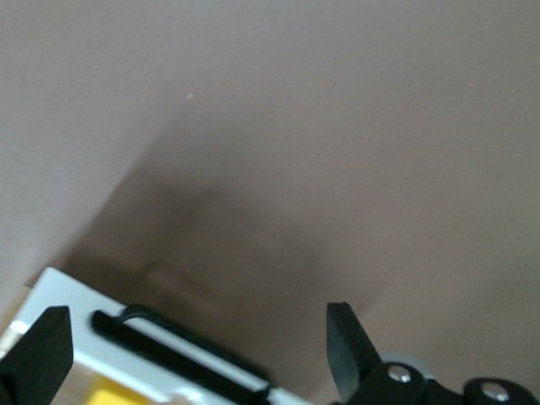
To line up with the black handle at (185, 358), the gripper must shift left.
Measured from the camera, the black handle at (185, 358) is 0.392 m away.
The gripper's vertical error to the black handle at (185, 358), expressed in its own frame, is 0.153 m down.
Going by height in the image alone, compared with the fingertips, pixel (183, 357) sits lower.
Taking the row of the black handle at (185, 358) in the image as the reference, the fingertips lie above it.
